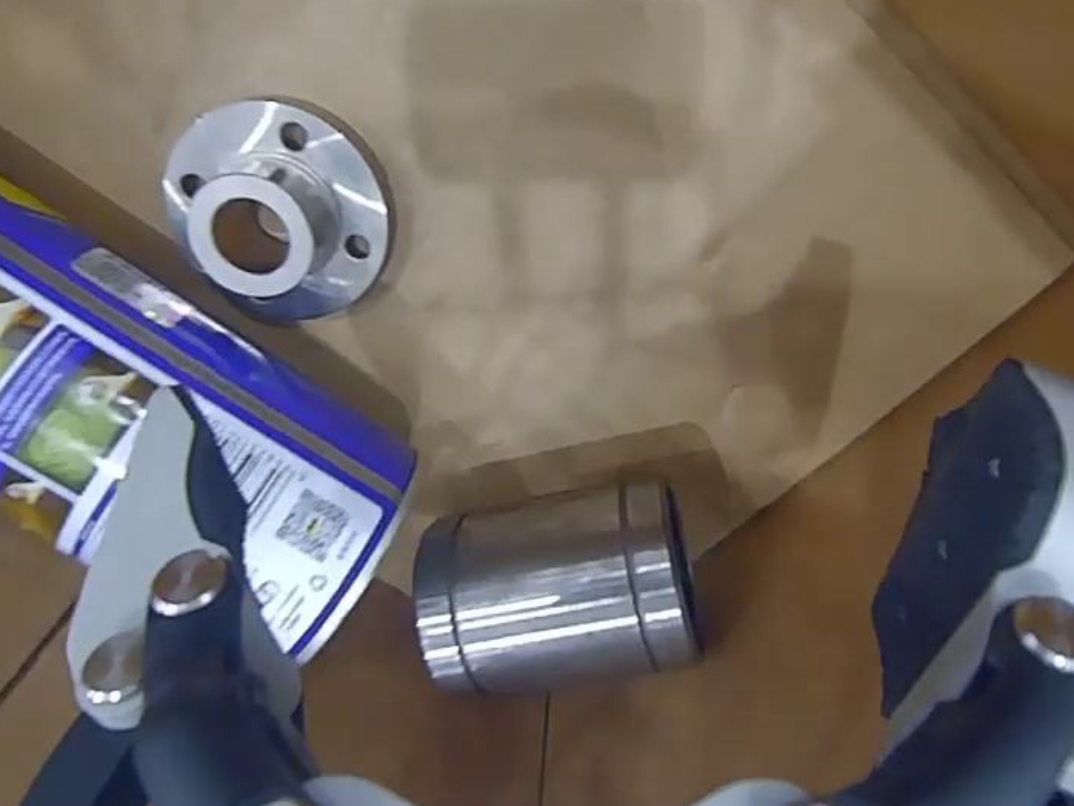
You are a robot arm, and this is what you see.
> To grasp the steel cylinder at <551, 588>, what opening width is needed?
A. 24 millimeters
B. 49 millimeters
B
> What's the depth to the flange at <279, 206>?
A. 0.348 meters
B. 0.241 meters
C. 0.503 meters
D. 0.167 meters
D
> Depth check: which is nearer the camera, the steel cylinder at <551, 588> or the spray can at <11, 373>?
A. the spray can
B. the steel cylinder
A
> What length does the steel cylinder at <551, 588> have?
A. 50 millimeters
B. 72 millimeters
B
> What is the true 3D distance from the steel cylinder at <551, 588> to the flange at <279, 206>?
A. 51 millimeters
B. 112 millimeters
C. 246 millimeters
B
